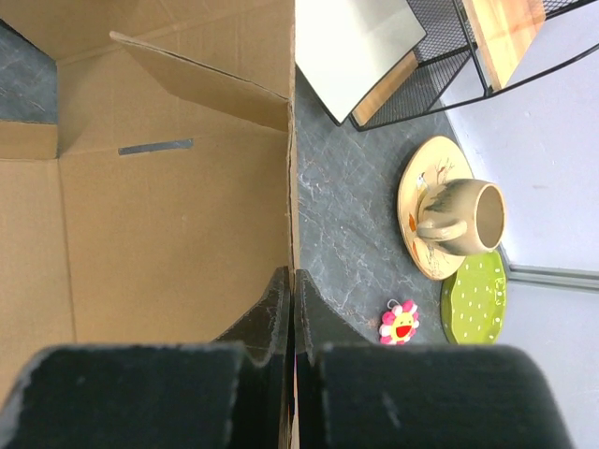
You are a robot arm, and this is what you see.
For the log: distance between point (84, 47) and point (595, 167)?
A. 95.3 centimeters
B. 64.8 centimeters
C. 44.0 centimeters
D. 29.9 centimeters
B.

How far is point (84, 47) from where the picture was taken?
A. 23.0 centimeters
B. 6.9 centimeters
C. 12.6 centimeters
A.

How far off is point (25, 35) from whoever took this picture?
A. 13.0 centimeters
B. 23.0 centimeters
B.

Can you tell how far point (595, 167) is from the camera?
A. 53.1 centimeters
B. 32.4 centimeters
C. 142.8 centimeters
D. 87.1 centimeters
A.

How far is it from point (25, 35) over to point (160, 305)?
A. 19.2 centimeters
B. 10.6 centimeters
A.

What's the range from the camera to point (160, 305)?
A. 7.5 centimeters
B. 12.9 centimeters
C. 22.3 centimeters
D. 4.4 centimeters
C.

